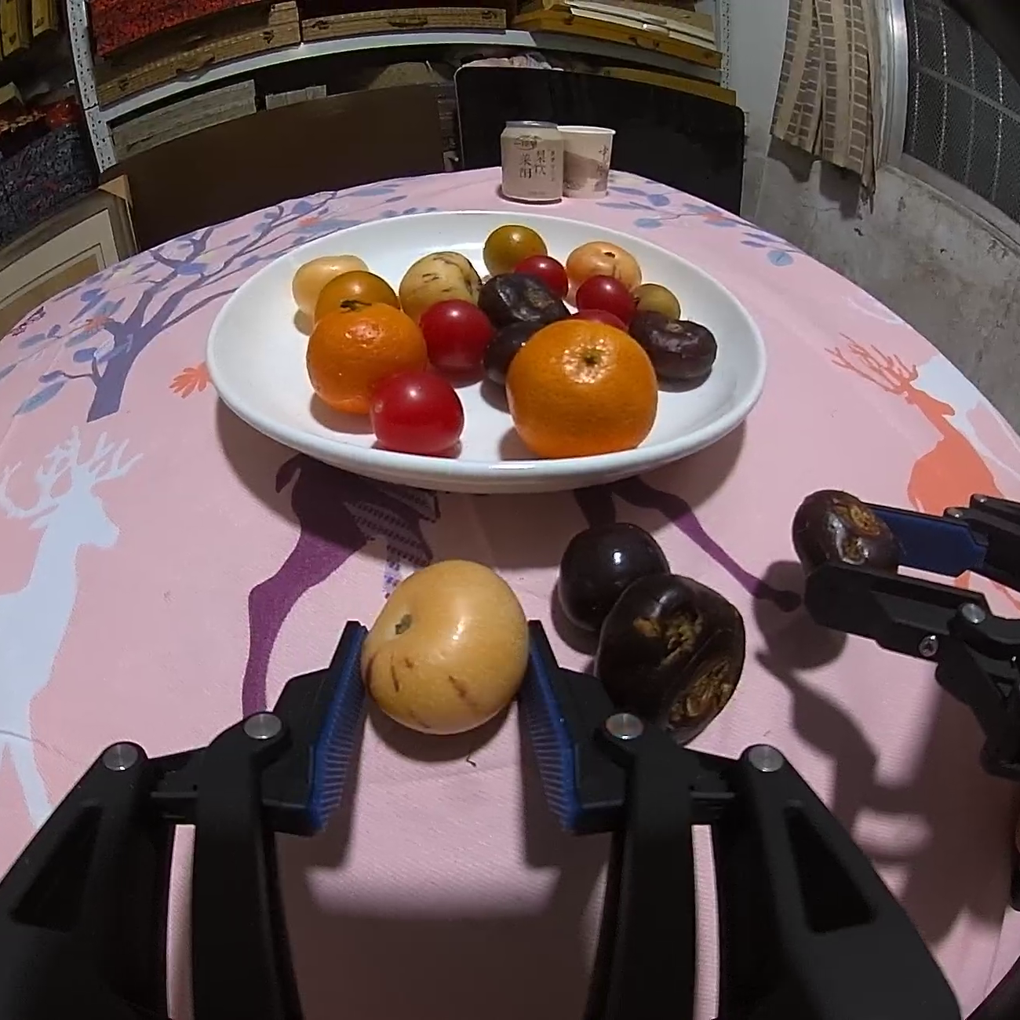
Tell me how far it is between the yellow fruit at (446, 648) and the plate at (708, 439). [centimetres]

around 10.0 cm

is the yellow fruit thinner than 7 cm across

yes

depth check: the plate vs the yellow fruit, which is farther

the plate

